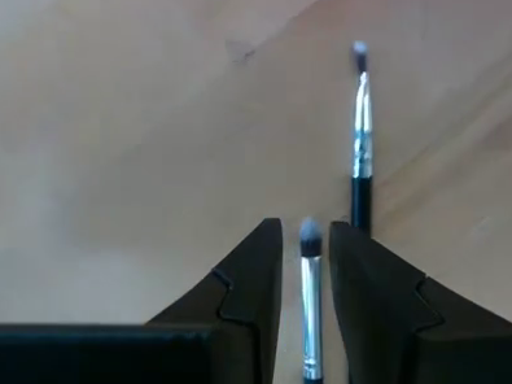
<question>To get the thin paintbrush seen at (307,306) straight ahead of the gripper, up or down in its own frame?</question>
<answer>down</answer>
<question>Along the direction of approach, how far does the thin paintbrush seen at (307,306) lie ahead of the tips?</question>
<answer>16 mm</answer>
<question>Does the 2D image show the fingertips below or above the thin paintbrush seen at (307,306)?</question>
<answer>above</answer>
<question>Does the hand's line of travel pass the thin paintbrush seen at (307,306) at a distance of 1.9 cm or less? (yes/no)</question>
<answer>no</answer>
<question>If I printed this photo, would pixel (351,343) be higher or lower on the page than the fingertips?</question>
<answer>lower</answer>
